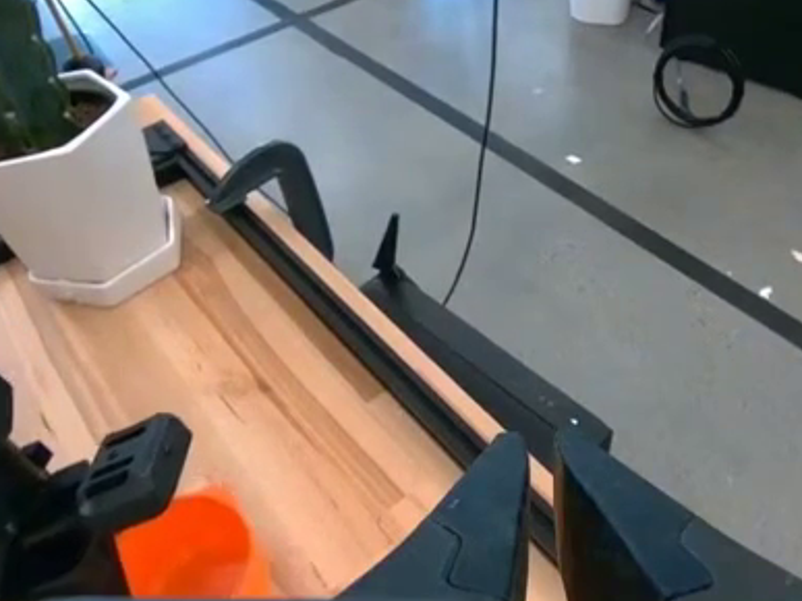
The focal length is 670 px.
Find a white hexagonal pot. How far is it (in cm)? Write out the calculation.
Position in the image: (75, 206)
Opposite edges: (3, 238), (140, 130)
Apparent size = sqrt((140 - 3)**2 + (238 - 130)**2) = 174 px
Actual size ~ 13.2 cm
Depth = focal length * actual size / apparent size = 670 * 13.2 / 174 = 50.8 cm
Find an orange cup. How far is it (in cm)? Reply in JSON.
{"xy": [189, 556], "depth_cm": 39.2}
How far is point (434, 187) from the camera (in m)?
2.051
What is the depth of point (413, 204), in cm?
200.4
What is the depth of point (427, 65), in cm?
254.4
